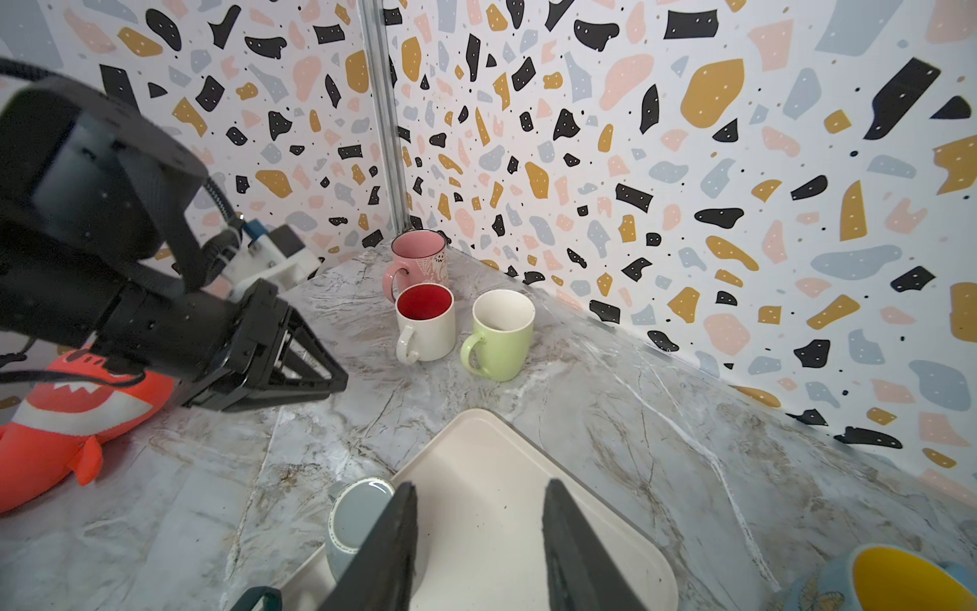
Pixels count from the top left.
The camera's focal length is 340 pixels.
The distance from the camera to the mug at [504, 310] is nineteen inches.
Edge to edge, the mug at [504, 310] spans three inches.
